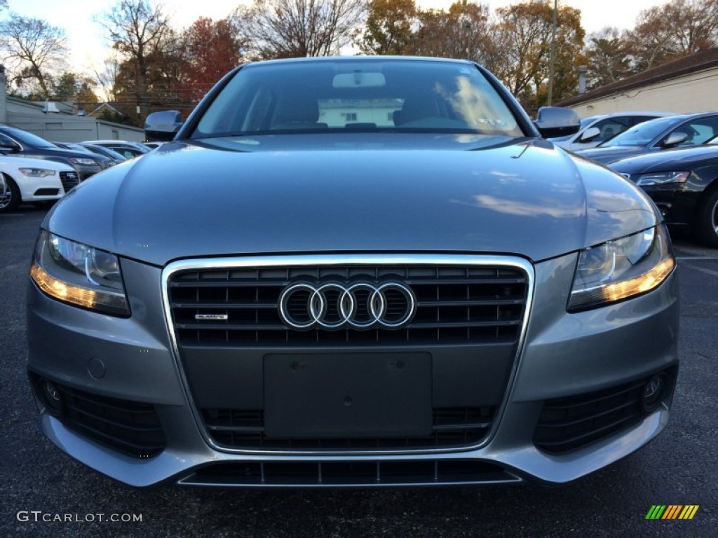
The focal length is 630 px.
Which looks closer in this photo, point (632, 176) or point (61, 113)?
point (632, 176)

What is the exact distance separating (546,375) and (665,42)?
182 ft

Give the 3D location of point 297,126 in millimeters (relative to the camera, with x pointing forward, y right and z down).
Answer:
(2627, -257, -598)

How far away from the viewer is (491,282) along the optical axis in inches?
58.5

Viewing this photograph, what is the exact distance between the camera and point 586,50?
52.9 meters

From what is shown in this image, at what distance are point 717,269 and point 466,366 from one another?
4.71 metres

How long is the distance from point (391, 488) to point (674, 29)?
54.5 meters

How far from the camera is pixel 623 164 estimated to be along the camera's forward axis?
257 inches

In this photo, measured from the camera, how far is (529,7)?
40188 millimetres

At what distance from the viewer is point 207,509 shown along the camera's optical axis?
185 centimetres

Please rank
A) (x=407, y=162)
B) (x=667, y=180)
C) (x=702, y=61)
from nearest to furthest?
(x=407, y=162), (x=667, y=180), (x=702, y=61)

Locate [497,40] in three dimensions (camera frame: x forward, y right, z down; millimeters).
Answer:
(37062, 8187, -13534)

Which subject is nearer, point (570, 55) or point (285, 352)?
point (285, 352)

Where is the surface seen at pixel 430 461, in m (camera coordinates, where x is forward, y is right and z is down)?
(1.50, 0.17, 0.46)

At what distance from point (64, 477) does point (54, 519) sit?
0.24m

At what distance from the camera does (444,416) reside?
1.52 meters

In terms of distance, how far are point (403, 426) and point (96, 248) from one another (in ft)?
2.96

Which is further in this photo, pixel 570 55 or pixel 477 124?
pixel 570 55

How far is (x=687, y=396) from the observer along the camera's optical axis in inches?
105

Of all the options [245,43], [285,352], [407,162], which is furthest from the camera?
[245,43]

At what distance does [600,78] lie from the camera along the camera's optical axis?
177 ft

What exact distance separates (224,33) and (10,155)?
132ft

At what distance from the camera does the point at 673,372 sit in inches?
68.7
